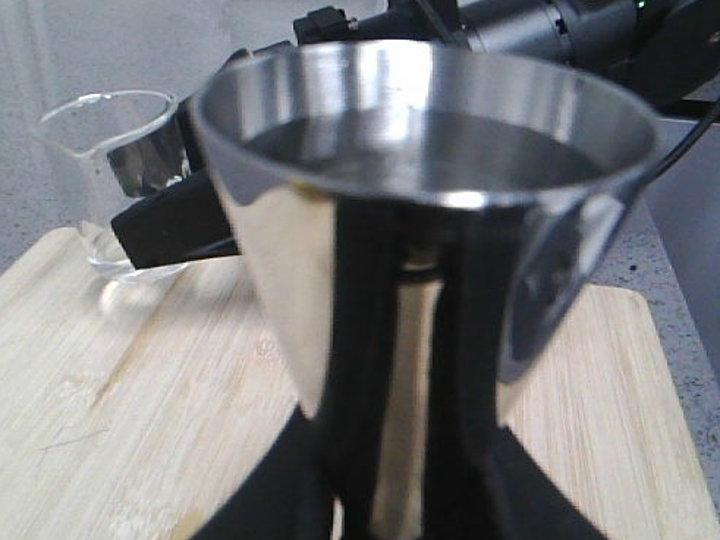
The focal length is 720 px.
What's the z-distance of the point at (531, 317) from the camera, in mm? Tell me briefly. Estimated at 68 millimetres.
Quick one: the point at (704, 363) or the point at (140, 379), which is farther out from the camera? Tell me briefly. The point at (704, 363).
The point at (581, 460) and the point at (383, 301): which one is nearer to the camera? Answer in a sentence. The closer one is the point at (383, 301).
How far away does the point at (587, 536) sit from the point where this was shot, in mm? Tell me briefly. Close to 68 millimetres.
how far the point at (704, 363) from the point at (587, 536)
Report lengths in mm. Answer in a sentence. That's roughly 281 millimetres.
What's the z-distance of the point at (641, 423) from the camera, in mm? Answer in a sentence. I'd estimate 258 millimetres.
